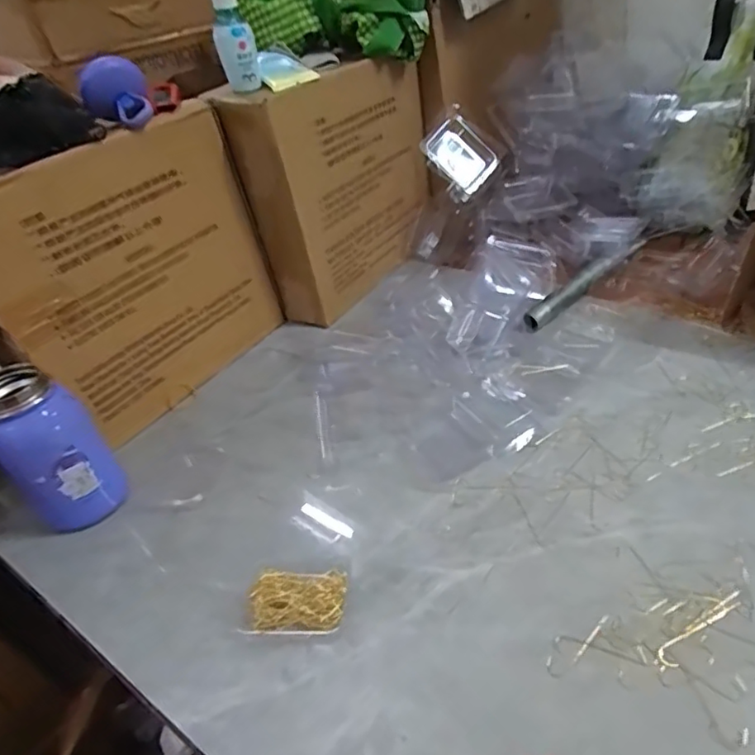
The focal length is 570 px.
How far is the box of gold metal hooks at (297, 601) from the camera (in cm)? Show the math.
Opposite edges: (247, 598), (346, 599)
Physical size: about 7.1 cm
Apparent size = sqrt((346 - 247)^2 + (599 - 598)^2) = 99 px
Distance from the camera = focal length * physical size / apparent size = 570 * 7.1 / 99 = 40.9 cm
